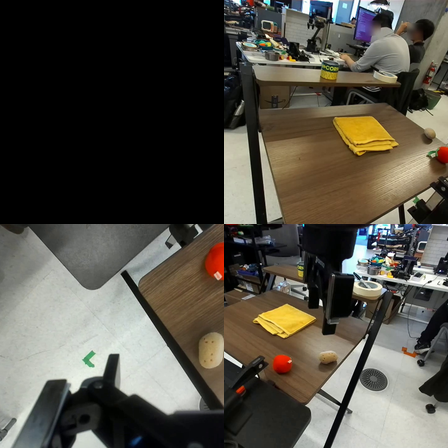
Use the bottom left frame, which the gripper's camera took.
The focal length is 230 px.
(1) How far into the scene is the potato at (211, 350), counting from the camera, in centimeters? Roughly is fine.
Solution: 35 cm
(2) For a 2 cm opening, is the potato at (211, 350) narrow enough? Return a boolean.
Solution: false
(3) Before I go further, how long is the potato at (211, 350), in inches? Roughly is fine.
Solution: 2 in
